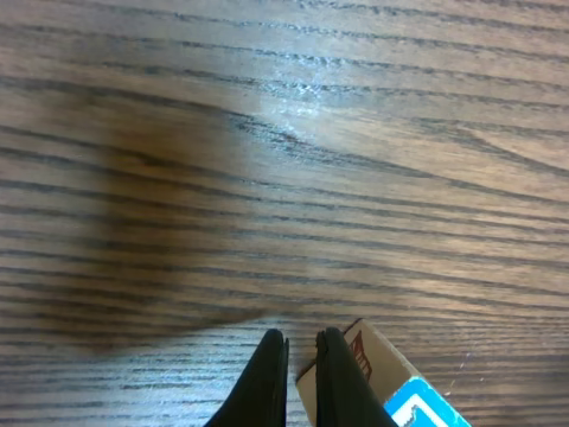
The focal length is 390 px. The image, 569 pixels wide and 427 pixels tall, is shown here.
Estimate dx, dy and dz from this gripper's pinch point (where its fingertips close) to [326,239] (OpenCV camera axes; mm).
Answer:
(9, -27, 13)

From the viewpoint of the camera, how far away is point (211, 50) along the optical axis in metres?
0.093

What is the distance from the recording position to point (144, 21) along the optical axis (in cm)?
8.9

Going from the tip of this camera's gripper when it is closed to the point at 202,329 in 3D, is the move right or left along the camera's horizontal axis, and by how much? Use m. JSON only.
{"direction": "left", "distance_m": 0.025}

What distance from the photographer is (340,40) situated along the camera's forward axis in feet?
0.326

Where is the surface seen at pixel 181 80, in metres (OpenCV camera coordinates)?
(-0.025, -0.032, 0.093)

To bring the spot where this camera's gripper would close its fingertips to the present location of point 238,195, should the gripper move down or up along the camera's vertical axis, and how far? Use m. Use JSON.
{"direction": "up", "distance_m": 0.039}

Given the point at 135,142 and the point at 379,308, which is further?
the point at 379,308

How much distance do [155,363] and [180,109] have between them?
0.220 feet

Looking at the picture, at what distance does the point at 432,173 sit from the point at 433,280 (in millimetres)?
33

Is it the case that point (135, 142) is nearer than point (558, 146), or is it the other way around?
point (135, 142)

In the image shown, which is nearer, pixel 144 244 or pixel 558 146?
pixel 144 244

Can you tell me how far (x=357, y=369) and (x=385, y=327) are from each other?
0.163ft

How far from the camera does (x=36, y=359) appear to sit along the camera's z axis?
3.85 inches

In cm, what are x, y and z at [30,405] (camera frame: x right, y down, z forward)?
(-6.5, 4.9, 10.0)

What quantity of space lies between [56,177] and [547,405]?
0.582ft

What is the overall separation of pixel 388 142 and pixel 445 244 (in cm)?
3.7

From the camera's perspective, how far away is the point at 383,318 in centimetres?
11.7

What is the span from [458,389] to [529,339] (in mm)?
31

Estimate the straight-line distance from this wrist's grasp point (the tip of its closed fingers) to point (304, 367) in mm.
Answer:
23

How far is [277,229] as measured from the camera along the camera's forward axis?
0.105 meters

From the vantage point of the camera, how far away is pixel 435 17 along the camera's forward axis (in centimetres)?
10.3

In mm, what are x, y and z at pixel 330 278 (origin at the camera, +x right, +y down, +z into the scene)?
(13, 19, 111)

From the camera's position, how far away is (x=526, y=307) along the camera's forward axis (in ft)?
0.420

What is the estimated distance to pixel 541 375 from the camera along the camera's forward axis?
0.443ft
